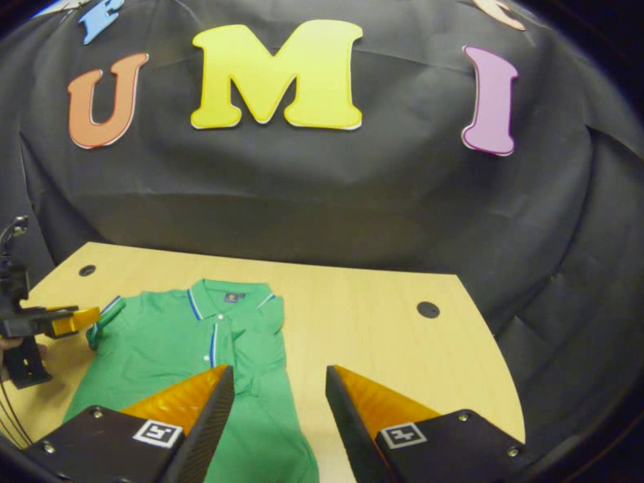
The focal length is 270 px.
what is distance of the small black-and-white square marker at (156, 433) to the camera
The small black-and-white square marker at (156, 433) sits 4.9 centimetres from the camera.
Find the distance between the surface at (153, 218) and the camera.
From the lens, the surface at (153, 218) is about 56.5 centimetres away.
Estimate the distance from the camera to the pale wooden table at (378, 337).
The pale wooden table at (378, 337) has a depth from the camera of 43.3 centimetres.
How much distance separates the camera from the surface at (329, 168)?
In camera coordinates, the surface at (329, 168) has a depth of 51.0 centimetres.
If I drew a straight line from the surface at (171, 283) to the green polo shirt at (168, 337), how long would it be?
The segment joining the surface at (171, 283) and the green polo shirt at (168, 337) has a length of 18.7 centimetres.
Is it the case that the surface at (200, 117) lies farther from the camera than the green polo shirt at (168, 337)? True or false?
true
